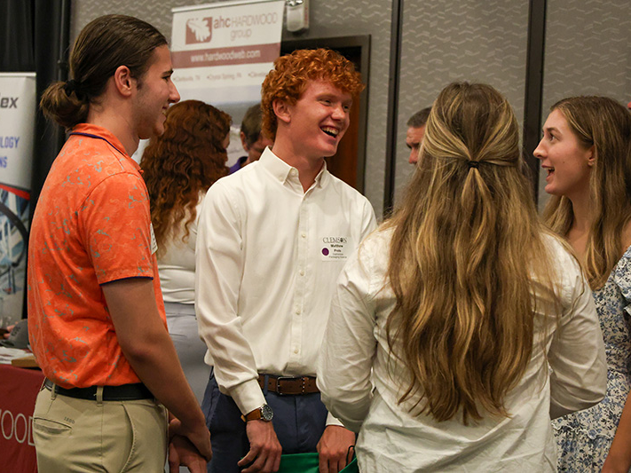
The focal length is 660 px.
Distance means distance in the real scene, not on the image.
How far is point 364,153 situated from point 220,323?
3.14 m

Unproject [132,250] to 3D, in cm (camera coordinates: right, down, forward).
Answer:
(-36, 3, 132)

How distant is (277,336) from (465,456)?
72cm

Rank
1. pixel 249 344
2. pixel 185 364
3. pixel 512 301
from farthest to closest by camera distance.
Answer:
pixel 185 364, pixel 249 344, pixel 512 301

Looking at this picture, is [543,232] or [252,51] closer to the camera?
[543,232]

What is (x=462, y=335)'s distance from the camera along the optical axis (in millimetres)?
1162

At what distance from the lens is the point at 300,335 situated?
1.82 metres

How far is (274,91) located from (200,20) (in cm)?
297

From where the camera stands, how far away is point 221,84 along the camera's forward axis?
456 cm

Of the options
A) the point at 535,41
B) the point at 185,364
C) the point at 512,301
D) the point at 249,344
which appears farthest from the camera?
the point at 535,41

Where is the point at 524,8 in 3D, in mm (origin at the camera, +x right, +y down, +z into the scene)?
(1302, -1423, 4118)

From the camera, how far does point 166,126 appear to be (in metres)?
2.73

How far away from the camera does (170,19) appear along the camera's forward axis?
5440 millimetres

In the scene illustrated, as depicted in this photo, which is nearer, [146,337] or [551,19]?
[146,337]

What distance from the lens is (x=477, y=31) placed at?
4.28m

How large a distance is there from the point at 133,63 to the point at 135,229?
39 cm

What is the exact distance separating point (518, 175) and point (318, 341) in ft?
2.61

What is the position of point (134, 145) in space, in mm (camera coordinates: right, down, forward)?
(-413, -207, 1527)

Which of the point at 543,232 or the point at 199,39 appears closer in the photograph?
the point at 543,232

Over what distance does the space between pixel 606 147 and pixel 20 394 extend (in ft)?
7.61

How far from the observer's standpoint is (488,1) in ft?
13.9

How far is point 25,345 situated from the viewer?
3044mm

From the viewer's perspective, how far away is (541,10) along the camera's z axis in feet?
12.3
